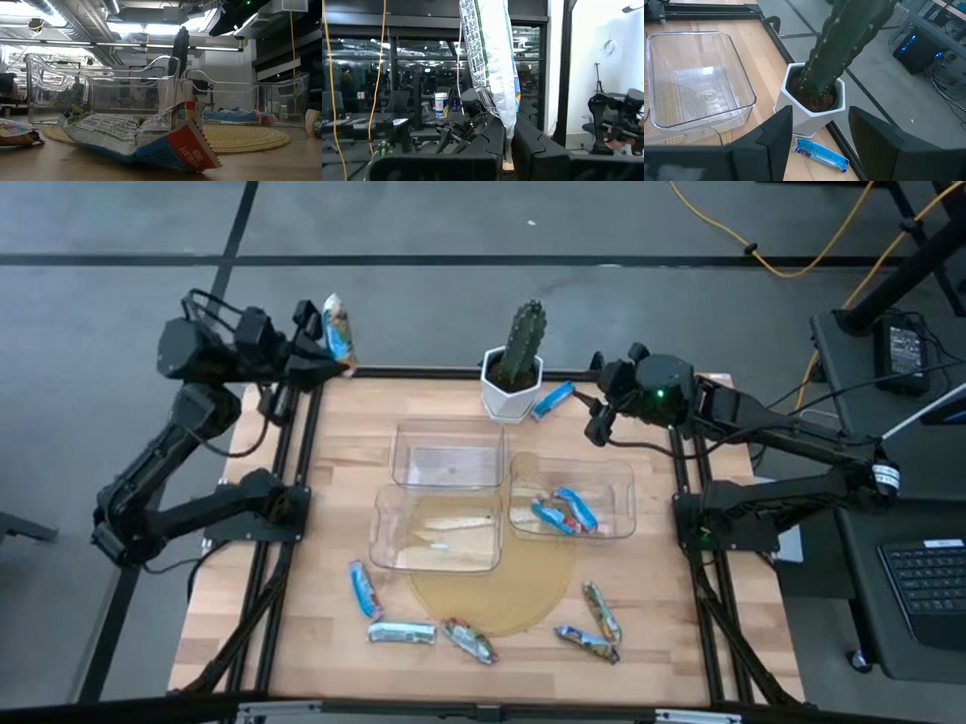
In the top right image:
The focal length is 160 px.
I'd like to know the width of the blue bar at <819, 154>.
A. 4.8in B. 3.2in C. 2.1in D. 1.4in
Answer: D
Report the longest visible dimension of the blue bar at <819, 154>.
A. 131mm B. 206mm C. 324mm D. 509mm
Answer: A
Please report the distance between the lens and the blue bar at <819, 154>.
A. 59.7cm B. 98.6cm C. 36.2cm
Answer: C
